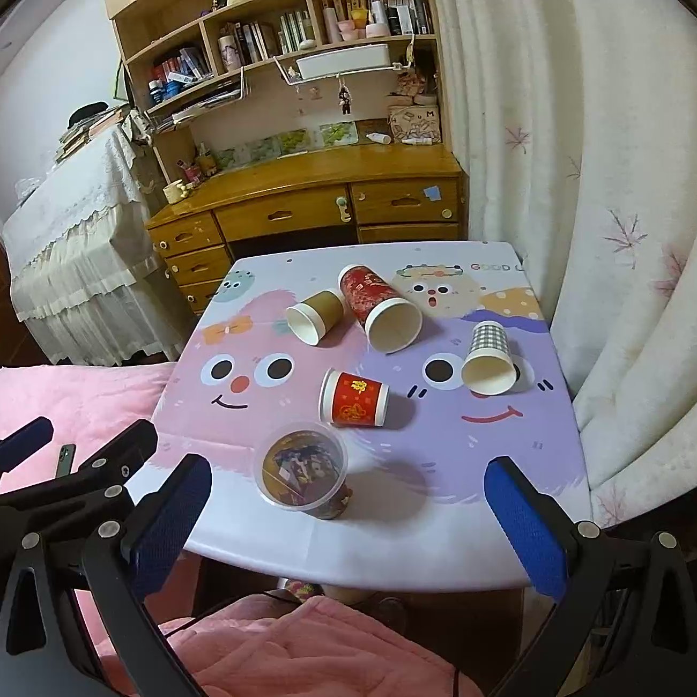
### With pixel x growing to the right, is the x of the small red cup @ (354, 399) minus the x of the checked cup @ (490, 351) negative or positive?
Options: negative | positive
negative

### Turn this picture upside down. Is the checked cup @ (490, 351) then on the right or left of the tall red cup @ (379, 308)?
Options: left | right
left

